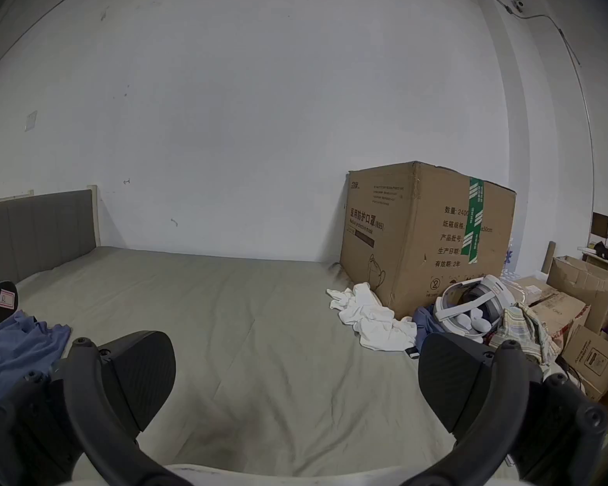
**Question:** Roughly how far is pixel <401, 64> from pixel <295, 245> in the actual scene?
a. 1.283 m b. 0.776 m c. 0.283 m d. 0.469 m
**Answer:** a

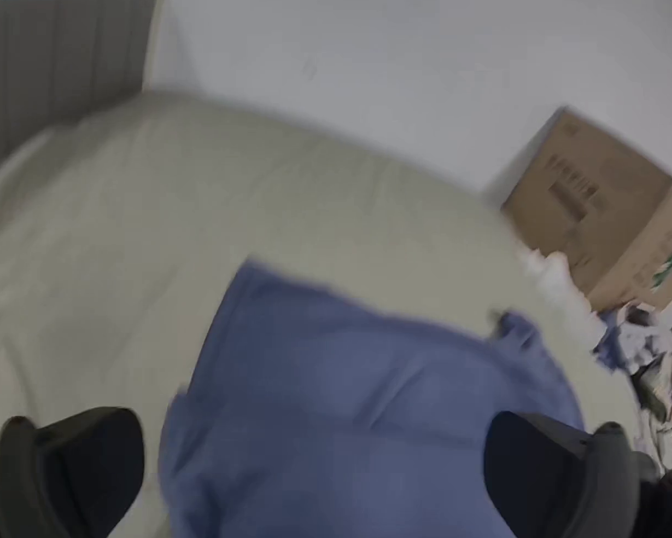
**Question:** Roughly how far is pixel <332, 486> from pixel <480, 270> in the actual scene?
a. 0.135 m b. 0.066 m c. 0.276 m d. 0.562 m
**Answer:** d

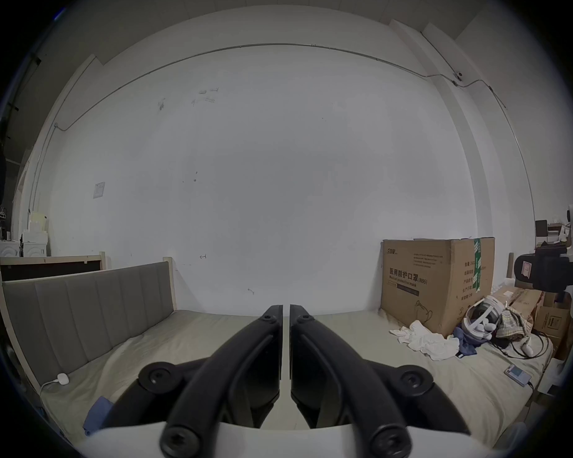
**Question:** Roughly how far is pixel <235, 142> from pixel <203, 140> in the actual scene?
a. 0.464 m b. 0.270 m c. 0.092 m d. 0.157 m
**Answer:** b

